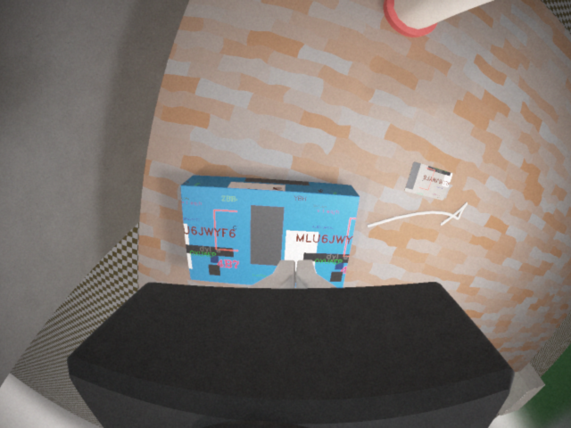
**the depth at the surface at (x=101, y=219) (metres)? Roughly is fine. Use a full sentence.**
From the lens, the surface at (x=101, y=219) is about 0.74 metres away.

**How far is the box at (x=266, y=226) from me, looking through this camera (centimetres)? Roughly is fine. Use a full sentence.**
The camera is separated from the box at (x=266, y=226) by 40 centimetres.

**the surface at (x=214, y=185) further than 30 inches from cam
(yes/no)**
No.

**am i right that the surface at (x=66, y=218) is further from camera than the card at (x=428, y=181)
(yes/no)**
Yes.

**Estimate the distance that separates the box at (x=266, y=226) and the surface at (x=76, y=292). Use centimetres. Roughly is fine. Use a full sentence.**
The box at (x=266, y=226) and the surface at (x=76, y=292) sit about 189 centimetres from each other.

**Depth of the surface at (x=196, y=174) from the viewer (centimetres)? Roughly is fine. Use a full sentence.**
The camera sees the surface at (x=196, y=174) at a depth of 43 centimetres.

